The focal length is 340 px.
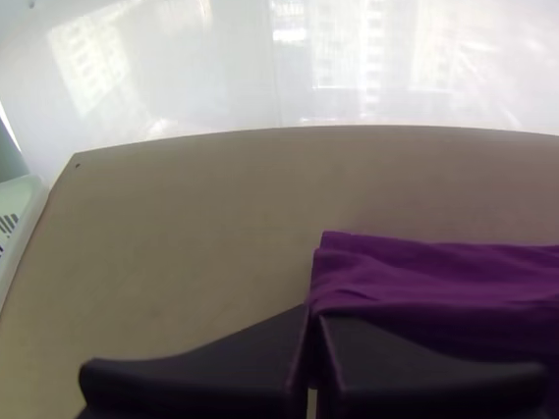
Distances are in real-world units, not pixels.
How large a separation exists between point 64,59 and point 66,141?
196 millimetres

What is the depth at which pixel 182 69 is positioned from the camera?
0.495 metres

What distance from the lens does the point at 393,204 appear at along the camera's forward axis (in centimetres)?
24.2

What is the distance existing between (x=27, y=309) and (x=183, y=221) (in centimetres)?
16.2

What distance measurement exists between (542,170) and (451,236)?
143mm

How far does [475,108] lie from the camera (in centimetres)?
48.5

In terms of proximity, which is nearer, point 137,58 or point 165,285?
point 165,285

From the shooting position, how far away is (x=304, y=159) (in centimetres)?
28.8

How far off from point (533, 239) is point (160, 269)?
0.277 m

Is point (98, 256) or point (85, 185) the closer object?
point (98, 256)

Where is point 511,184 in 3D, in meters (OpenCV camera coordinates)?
(0.197, -0.023, 0.240)

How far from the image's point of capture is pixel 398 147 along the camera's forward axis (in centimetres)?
28.6

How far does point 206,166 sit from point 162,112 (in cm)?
32.1

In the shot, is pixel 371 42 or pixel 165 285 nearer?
pixel 165 285

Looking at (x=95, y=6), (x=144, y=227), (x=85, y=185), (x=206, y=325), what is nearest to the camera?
(x=206, y=325)

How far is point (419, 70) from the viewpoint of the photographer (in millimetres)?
459

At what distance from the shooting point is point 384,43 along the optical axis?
1.437 feet

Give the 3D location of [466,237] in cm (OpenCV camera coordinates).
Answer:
(13.1, 1.9, 21.2)

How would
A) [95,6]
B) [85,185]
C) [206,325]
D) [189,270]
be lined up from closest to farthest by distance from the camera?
[206,325], [189,270], [85,185], [95,6]

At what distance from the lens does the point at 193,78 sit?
1.658ft

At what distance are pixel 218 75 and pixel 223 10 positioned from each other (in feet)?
0.354

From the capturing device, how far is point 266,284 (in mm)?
211

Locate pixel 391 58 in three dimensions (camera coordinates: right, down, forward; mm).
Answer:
(163, -229, 453)
